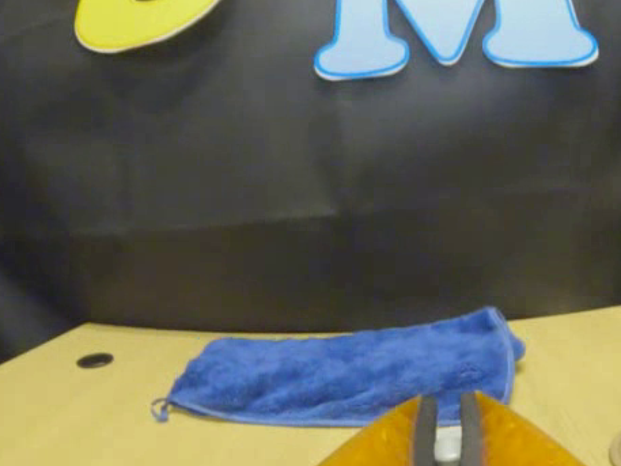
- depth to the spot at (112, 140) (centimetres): 59.7
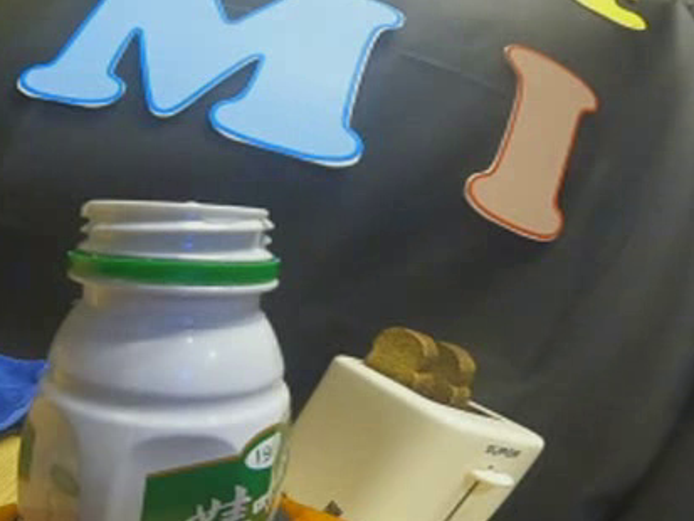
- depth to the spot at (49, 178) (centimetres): 52.0
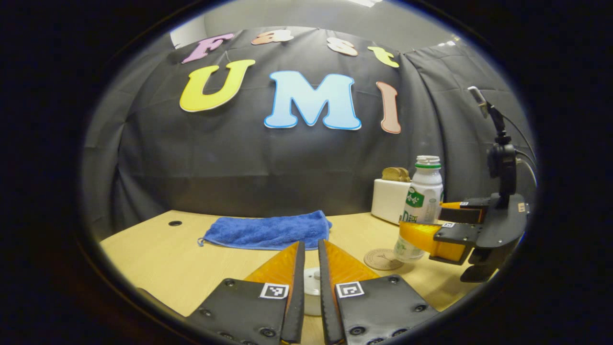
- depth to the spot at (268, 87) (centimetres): 53.3
